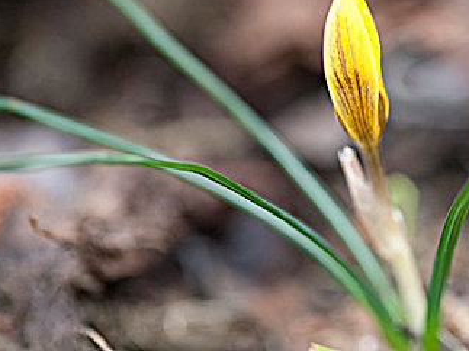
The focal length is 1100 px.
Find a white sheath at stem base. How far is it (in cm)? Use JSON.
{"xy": [386, 235], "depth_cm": 20.7}
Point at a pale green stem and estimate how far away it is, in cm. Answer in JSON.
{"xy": [395, 242], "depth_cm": 20.8}
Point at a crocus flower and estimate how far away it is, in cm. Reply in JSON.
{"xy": [355, 67], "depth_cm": 17.9}
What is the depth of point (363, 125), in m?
0.190
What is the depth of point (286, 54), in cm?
29.1
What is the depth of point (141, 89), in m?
0.293
